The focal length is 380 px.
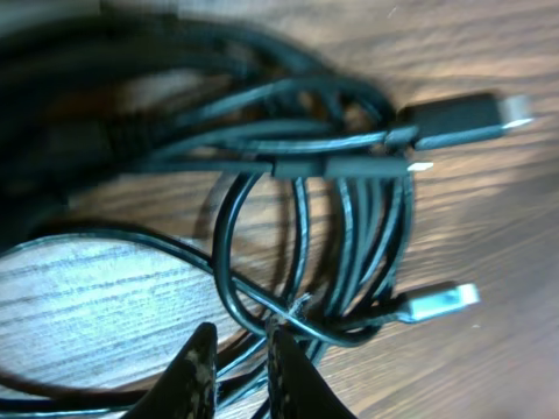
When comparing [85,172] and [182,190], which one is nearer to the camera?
[85,172]

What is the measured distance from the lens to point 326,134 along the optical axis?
92mm

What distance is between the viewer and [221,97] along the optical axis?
86 millimetres

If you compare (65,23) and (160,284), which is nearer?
(65,23)

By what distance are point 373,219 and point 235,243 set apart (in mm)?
47

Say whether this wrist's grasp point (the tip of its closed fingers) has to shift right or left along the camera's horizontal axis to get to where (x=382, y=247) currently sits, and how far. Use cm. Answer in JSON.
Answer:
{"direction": "right", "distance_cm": 4.5}

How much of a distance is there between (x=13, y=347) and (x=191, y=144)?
0.078 metres

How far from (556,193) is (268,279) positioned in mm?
151

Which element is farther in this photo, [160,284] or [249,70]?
[160,284]

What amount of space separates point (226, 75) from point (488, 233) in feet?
0.478

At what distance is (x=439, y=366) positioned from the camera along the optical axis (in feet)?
0.721

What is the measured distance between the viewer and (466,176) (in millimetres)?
153

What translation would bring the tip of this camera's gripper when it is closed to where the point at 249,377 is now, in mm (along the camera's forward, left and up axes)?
(47, 2, -30)

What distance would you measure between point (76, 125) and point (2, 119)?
1.5 centimetres

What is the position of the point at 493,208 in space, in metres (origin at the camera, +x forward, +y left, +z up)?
(0.172, -0.092, 0.000)

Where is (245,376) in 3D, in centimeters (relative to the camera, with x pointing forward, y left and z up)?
(14.3, 1.3, -6.4)

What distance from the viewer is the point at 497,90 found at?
0.458ft

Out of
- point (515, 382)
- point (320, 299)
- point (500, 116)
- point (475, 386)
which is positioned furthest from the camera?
point (515, 382)

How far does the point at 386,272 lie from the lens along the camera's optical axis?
0.458 feet

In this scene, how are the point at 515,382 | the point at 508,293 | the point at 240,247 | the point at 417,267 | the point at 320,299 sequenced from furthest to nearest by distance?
the point at 515,382, the point at 508,293, the point at 417,267, the point at 320,299, the point at 240,247

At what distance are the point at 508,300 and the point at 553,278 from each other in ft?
0.120

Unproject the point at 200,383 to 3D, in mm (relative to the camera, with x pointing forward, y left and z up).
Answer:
(68, 15, -32)

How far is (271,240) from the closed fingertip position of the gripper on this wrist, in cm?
3.8

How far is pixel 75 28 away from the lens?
7.4 centimetres

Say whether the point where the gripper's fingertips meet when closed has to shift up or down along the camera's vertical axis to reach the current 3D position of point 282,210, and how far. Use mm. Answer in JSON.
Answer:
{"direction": "up", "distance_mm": 34}

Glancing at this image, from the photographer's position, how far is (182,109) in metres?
0.091

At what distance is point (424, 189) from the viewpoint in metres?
0.146
